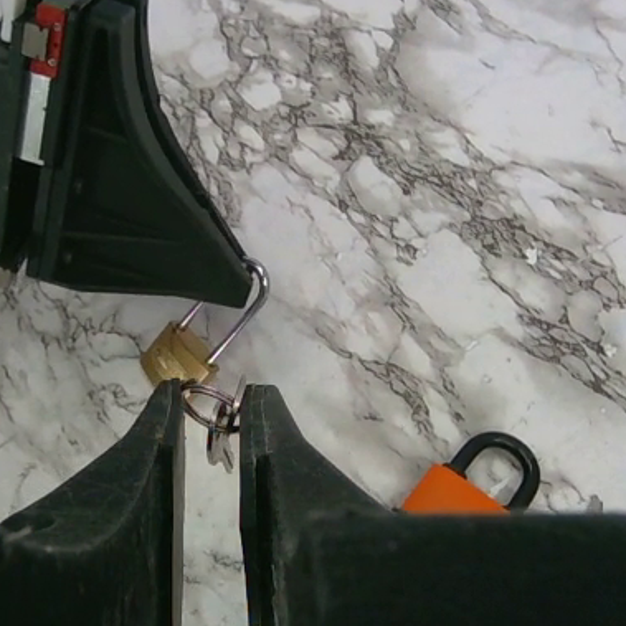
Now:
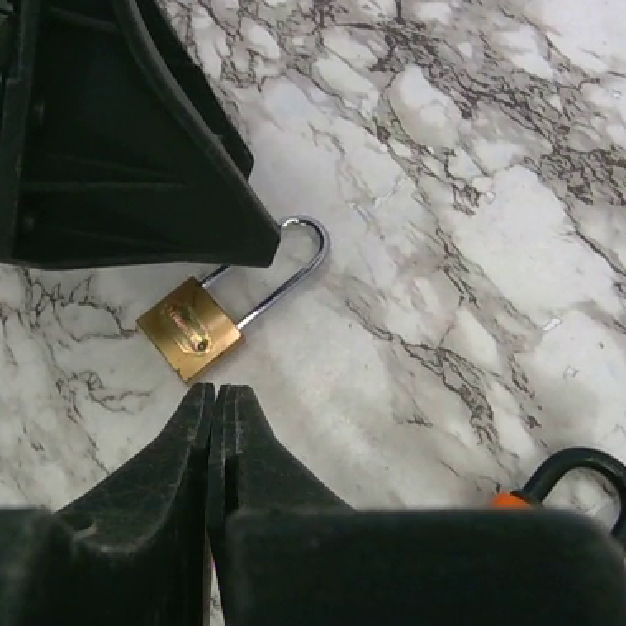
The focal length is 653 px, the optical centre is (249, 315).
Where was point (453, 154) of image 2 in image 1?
[396, 221]
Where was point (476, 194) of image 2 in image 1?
[414, 250]
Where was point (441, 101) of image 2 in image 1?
[387, 182]
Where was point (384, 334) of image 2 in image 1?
[345, 353]
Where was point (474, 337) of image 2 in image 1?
[414, 355]
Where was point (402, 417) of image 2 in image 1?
[360, 414]
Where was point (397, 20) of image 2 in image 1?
[353, 122]
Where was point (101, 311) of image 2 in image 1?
[124, 338]
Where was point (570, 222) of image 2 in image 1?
[484, 270]
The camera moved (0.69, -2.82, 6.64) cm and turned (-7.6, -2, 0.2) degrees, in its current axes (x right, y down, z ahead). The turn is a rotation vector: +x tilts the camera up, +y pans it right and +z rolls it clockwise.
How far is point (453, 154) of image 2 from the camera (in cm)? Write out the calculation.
Match in image 1: (396, 221)
Lens distortion: small
Without the rotation = (396, 221) rotated by (7.6, 2, -0.2) degrees = (424, 128)
Disparity in x = 424 - 453 = -29 px
Pixels from centre = 424 - 249 = 175 px
Depth = (focal length * move right - pixels from centre * move ahead) / disparity = (653 * 0.69 - 175 * 6.64) / (-29) = (450.57 - 1162) / (-29) = -711.43 / (-29) = 24.5 cm
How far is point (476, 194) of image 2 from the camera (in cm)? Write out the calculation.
Match in image 1: (414, 250)
Lens distortion: small
Without the rotation = (414, 250) rotated by (7.6, 2, -0.2) degrees = (442, 159)
Disparity in y = 159 - 194 = -35 px
Pixels from centre = 159 - 315 = -156 px
Depth = (focal length * move down - pixels from centre * move ahead) / disparity = (653 * (-2.82) - (-156) * 6.64) / (-35) = (-1841.46 - (-1035.84)) / (-35) = -805.62 / (-35) = 23.0 cm
